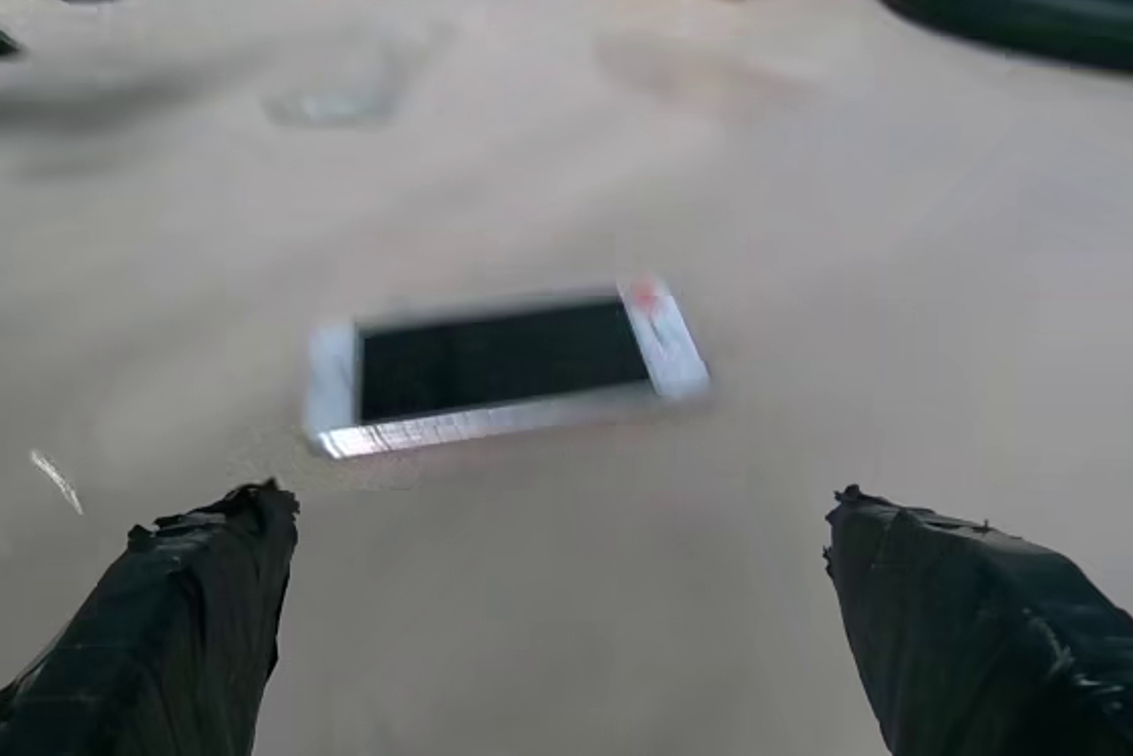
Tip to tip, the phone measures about one hundred twenty-two millimetres.
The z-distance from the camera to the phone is two hundred forty-seven millimetres.
